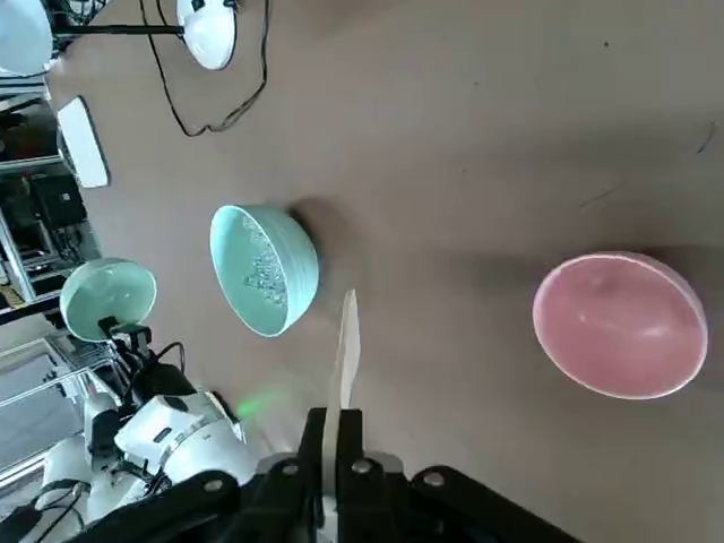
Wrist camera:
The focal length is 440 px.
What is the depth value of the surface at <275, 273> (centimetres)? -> Depth: 68.6 cm.
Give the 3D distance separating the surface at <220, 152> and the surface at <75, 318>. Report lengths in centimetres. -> About 35.9 cm apart.
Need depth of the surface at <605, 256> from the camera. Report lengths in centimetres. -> Maybe 31.7 cm.
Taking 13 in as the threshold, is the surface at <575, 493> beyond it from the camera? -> Yes.
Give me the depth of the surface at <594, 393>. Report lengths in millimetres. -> Somewhere near 421 mm.
